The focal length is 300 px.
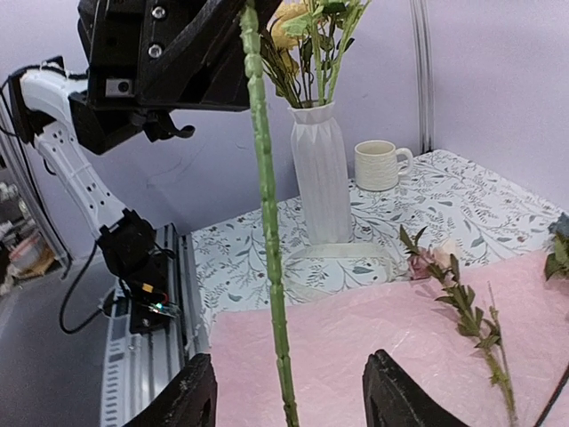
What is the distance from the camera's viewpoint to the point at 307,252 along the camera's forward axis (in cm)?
50.2

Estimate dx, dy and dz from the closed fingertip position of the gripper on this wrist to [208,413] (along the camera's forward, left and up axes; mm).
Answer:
(-10, 27, -15)

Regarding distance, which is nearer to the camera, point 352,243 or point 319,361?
point 319,361

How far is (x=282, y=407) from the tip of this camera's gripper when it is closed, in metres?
0.255

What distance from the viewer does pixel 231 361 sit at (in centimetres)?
35.2

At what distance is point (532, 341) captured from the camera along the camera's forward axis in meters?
0.266

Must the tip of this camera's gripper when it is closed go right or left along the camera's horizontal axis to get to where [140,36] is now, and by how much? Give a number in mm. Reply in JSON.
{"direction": "left", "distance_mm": 69}

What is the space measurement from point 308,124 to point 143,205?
0.442 metres

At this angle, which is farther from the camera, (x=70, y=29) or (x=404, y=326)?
(x=70, y=29)

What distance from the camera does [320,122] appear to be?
0.405m

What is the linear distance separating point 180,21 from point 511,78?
65.9cm

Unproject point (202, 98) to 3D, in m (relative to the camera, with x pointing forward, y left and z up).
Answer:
(0.134, 0.040, 0.054)

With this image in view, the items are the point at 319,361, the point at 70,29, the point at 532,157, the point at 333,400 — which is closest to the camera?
the point at 333,400

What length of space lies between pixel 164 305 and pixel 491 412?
18.43 inches

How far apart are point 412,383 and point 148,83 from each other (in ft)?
0.479

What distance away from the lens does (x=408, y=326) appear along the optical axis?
1.116 ft

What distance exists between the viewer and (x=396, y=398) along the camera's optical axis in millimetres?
65

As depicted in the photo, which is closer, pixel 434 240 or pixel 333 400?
pixel 333 400

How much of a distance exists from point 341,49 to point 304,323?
371 mm

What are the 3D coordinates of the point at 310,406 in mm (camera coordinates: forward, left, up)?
(284, -27, -213)

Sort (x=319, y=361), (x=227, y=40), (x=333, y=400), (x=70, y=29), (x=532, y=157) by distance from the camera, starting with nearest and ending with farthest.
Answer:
(x=227, y=40) → (x=333, y=400) → (x=319, y=361) → (x=70, y=29) → (x=532, y=157)

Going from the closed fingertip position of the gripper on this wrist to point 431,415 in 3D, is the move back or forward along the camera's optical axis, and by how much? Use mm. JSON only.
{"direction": "back", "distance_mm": 40}

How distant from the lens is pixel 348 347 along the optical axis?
1.111 feet

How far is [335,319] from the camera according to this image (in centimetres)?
37.7

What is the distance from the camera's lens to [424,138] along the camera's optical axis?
31.47 inches

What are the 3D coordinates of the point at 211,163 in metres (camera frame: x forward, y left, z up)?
(0.654, 0.166, 0.108)

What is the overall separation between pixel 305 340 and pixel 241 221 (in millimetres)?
334
